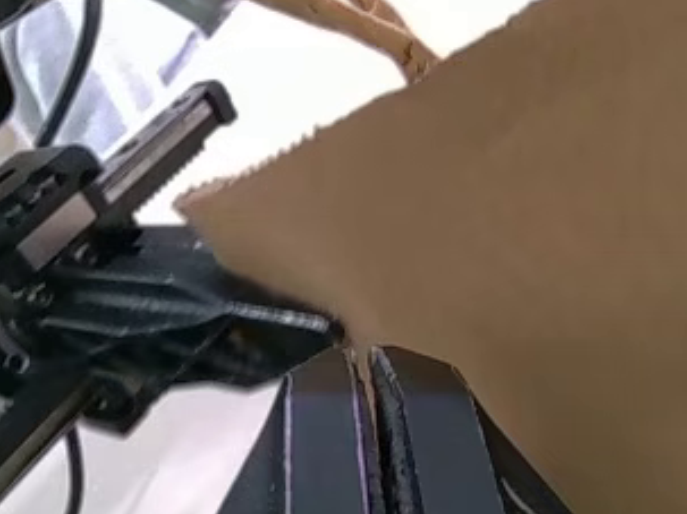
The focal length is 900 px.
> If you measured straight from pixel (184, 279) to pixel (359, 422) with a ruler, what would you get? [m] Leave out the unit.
0.086
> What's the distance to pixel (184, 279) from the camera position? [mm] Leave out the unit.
156
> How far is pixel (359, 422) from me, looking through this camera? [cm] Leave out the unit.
7.6
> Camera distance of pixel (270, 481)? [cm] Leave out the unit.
7.2
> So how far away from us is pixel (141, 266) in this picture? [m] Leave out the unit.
0.168
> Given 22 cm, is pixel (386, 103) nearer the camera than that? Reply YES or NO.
YES
